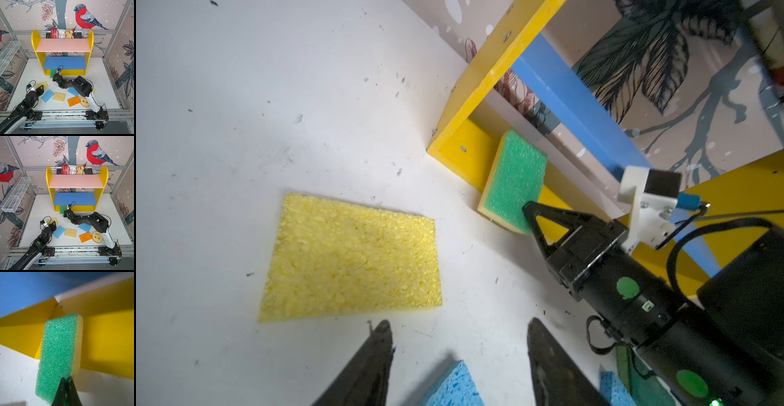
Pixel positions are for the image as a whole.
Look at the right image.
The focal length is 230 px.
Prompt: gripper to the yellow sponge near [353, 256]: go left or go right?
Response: left

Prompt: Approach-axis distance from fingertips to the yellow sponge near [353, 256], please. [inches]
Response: 2.9

